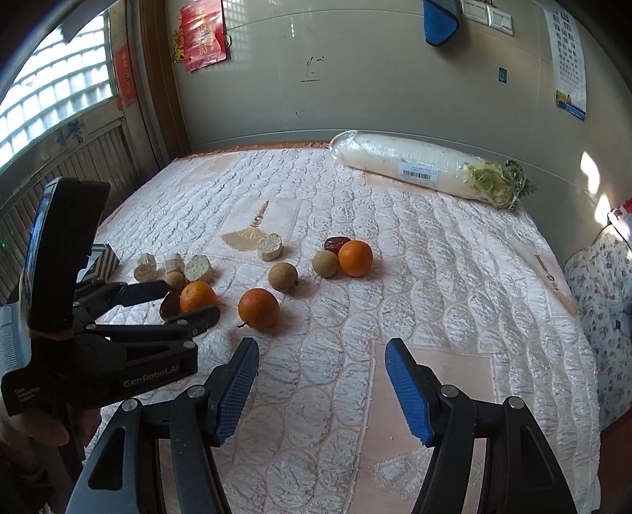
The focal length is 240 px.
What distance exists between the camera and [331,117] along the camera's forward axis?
595 millimetres

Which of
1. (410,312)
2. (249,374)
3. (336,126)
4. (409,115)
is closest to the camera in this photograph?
(249,374)

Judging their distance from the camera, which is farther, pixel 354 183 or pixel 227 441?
pixel 354 183

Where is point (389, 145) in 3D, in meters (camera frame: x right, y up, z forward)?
(0.107, 0.202, 0.313)

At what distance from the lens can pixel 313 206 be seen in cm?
31.4

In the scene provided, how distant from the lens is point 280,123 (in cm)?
63.1

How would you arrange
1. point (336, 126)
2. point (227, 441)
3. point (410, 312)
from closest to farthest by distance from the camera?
point (227, 441)
point (410, 312)
point (336, 126)

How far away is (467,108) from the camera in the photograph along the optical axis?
469 mm

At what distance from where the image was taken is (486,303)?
0.614ft

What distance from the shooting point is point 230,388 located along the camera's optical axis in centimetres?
7.6

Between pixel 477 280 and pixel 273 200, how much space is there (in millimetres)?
282

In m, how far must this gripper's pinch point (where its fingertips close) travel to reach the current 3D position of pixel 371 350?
0.061

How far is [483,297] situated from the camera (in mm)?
193

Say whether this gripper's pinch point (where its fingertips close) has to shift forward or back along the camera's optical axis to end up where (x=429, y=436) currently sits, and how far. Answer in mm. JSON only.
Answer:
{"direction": "back", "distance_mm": 72}

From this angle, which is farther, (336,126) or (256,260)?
(336,126)

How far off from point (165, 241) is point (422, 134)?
2.310 ft

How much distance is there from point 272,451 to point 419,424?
0.107m

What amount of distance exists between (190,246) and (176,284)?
8.0 centimetres

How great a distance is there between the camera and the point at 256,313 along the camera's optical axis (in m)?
0.177

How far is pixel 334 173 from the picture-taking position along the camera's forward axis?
382mm

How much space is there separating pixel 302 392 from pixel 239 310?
0.258ft

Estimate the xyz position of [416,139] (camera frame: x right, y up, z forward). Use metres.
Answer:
(0.294, 0.417, 0.590)

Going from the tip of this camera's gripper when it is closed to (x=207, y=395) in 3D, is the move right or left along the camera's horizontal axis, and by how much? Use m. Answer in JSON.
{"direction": "left", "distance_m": 0.039}

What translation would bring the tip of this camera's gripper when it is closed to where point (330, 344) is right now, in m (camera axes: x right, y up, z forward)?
(0.009, -0.011, 0.050)

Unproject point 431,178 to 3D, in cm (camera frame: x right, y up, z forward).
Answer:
(16.6, 14.8, 30.3)

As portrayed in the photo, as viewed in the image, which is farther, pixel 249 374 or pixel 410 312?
pixel 410 312

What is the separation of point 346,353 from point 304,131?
2.274ft
